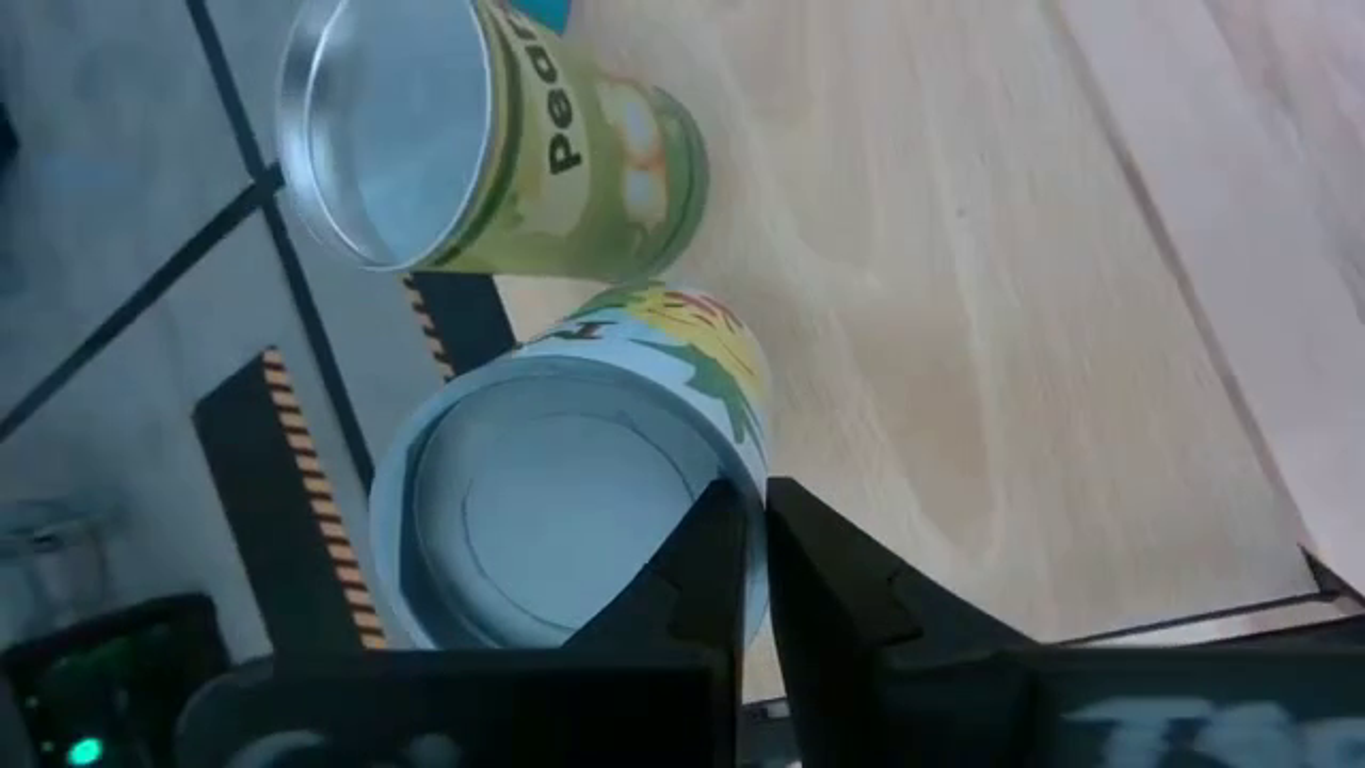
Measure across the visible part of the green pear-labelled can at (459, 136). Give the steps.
Actual span ≈ 11.4 cm
Edges: (278, 128), (702, 148)
Span in the image = √((702 - 278)² + (148 - 128)²) = 424 px
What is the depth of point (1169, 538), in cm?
17.3
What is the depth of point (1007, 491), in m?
0.190
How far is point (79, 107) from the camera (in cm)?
232.8
